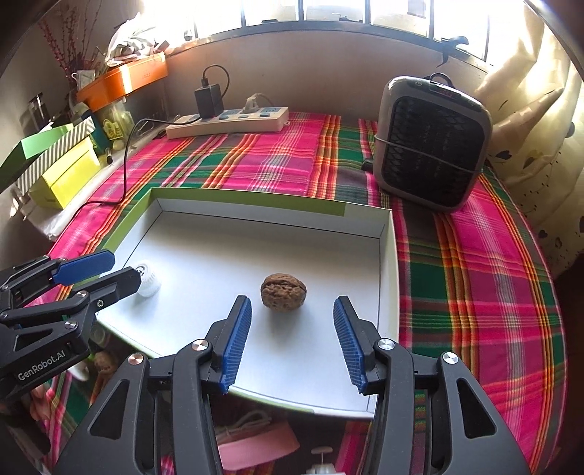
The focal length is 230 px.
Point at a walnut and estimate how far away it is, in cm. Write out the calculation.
Position in the image: (283, 291)
Edge pixels: (260, 292), (306, 292)
Span in pixels = 306 - 260 = 46 px
Actual span ≈ 2.9 cm
Depth = focal length × actual span / span in pixels = 230 × 2.9 / 46 = 14.5 cm
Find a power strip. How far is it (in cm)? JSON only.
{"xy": [268, 119], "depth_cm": 33.0}
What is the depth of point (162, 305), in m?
0.155
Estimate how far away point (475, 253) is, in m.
0.173
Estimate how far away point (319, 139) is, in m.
0.323
